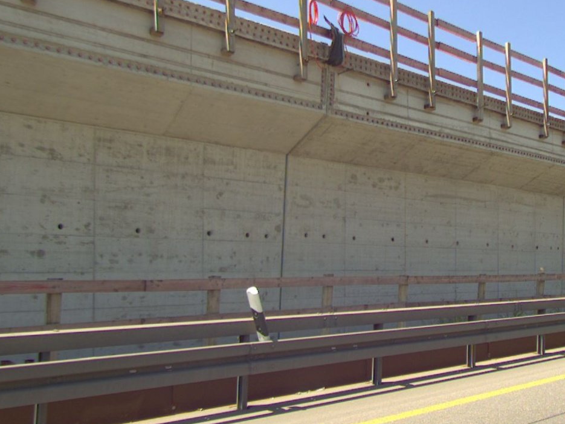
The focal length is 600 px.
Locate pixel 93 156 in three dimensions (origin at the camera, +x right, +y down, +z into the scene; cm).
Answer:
(-270, -75, 893)

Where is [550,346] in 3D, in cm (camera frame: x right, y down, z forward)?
(517, 248, 1109)

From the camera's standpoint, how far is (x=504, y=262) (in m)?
14.8

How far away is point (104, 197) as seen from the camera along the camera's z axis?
9.00 m

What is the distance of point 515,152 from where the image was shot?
44.8 feet

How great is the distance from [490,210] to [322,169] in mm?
5488

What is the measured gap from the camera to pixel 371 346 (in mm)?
6891

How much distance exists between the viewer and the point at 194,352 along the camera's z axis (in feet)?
31.6

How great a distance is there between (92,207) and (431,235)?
24.4 feet

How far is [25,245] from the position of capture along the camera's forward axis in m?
8.32

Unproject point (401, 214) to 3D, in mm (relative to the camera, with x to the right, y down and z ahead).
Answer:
(2542, 49, 12663)

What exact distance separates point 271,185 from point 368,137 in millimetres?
2082

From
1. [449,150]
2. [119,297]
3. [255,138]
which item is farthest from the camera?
[449,150]

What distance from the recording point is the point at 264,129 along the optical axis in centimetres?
1017

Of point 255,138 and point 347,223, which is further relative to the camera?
point 347,223

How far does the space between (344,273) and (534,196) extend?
7.20m

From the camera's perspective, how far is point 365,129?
11024mm

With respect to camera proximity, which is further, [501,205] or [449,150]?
[501,205]

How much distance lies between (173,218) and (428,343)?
4432mm

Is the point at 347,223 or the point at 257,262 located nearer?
the point at 257,262

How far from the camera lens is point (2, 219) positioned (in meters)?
8.20

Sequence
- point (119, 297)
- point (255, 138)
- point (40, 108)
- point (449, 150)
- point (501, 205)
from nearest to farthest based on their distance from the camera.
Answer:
point (40, 108) < point (119, 297) < point (255, 138) < point (449, 150) < point (501, 205)

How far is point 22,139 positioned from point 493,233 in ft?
35.6
